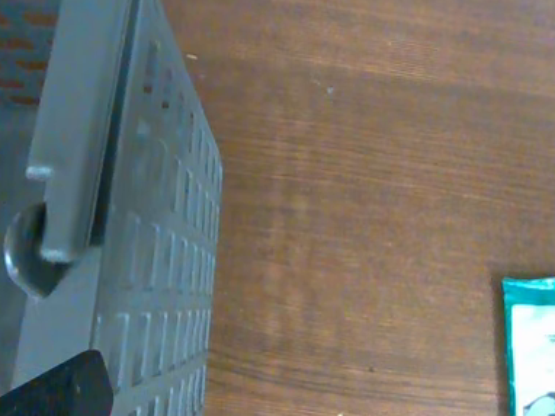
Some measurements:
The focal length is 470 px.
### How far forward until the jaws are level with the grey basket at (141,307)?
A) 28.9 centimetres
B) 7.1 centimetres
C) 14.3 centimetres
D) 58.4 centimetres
B

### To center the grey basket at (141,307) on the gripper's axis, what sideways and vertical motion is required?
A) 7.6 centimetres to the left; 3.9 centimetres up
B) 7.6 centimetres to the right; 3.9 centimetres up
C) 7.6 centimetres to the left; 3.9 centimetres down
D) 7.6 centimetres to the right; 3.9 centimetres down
C

